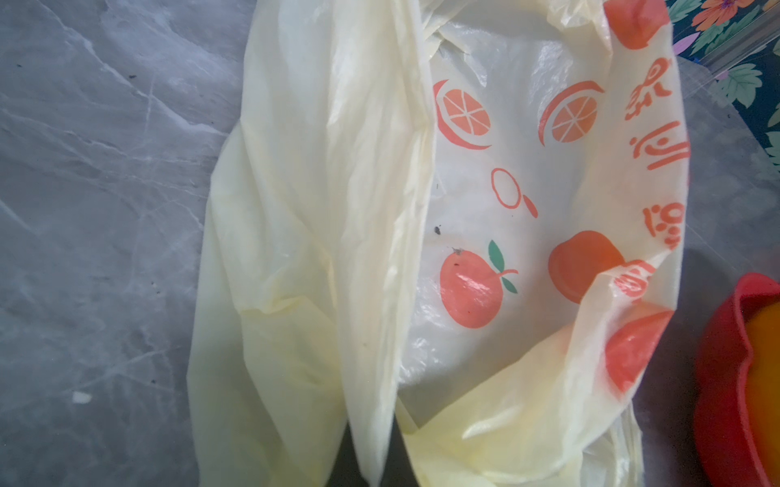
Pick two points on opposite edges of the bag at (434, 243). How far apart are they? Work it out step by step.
True size: about 23.1 cm
Endpoints: (203, 243), (681, 243)
Apparent size = 681 - 203 = 478 px
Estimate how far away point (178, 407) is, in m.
0.107
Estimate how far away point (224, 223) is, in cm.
13.1
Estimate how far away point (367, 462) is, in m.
0.065
